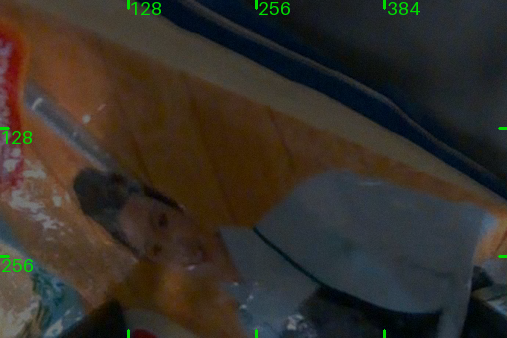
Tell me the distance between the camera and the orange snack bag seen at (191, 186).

7.7 cm.

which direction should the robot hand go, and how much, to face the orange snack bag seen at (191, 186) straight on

1.5 cm to the left; 3.4 cm up.

